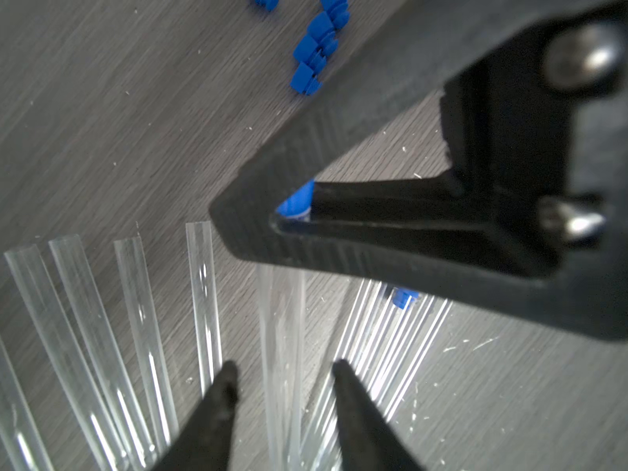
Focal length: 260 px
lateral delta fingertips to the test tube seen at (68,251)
Probably 13.7 cm to the left.
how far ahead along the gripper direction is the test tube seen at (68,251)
The test tube seen at (68,251): 8.6 cm.
